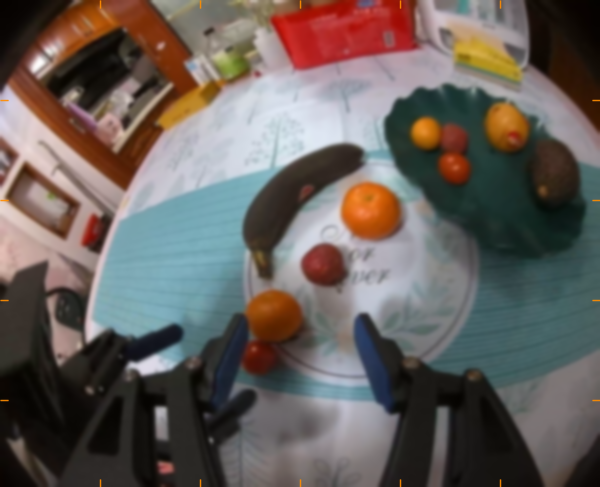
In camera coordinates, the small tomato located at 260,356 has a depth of 15.1 cm.
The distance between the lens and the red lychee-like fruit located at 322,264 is 15.7 cm.
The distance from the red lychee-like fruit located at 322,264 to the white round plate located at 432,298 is 8.4 cm.
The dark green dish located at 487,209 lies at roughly 14.4 cm from the camera.
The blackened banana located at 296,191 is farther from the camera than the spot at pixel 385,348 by 11.2 cm.
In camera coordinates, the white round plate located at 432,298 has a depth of 14.5 cm.
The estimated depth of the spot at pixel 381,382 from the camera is 7.4 cm.
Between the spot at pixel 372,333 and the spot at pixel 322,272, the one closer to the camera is the spot at pixel 372,333.
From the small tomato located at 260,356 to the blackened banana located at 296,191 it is 14.0 cm.
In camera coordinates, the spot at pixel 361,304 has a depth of 16.3 cm.
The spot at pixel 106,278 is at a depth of 32.9 cm.
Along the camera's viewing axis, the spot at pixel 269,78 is 41.8 cm out.
